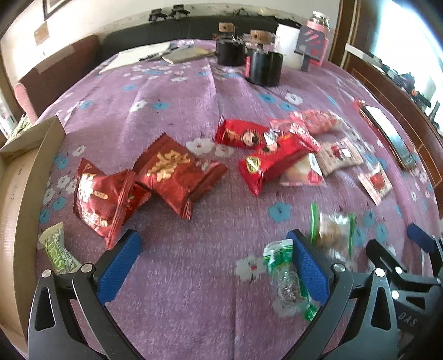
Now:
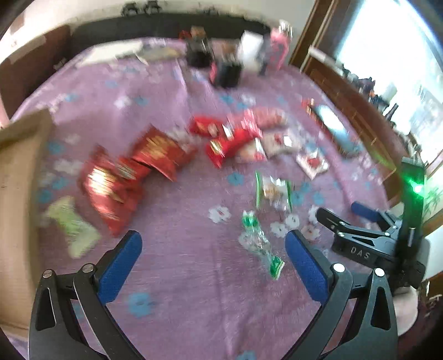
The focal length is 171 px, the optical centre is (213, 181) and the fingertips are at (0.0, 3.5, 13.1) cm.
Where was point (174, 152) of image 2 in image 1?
[188, 174]
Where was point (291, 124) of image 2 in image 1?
[347, 131]
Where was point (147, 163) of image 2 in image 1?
[151, 187]
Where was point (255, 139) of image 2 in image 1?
[308, 153]
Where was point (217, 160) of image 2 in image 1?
[254, 183]
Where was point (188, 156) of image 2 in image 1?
[210, 178]
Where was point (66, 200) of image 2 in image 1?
[59, 227]
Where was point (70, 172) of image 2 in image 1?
[70, 191]
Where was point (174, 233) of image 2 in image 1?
[184, 292]
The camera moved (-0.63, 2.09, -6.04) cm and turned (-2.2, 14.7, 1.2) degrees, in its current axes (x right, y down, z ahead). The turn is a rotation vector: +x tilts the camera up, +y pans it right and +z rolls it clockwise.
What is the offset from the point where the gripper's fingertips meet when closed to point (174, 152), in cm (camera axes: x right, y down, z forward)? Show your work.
In image 1: (188, 174)
Lens distortion: small
Without the rotation = (188, 174) rotated by (2.2, -14.7, -1.2) degrees = (140, 168)
Parallax in x = 140 - 174 = -34 px
Pixels from centre = 140 - 213 = -73 px
Depth = (focal length × move right - pixels from centre × move ahead) / parallax = (171 × (-0.63) - (-73) × (-6.04)) / (-34) = (-107.73 - 440.92) / (-34) = -548.65 / (-34) = 16.1 cm
Right of the camera = (x - centre x) × depth / focal length = (174 - 213) × 16.1 / 171 = -3.7 cm
Down from the camera = (y - centre y) × depth / focal length = (152 - 181) × 16.1 / 171 = -2.7 cm
From the fingertips = (right, down, depth) - fingertips = (-3.7, -2.7, 16.1) - (0.0, 3.5, 13.1) = (-3.7, -6.2, 3.0) cm
Would closing now pinch that exact spot? no
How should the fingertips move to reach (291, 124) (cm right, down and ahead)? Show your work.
In image 1: (347, 131)
Lens distortion: too large to triangulate
Depth by eye ≈ 28.2 cm
Right of the camera ≈ 14.5 cm
Down from the camera ≈ -10.6 cm
From the fingertips = (right, down, depth) - fingertips = (14.5, -10.6, 28.2) - (0.0, 3.5, 13.1) = (14.5, -14.1, 15.1) cm
Would closing now pinch that exact spot? no
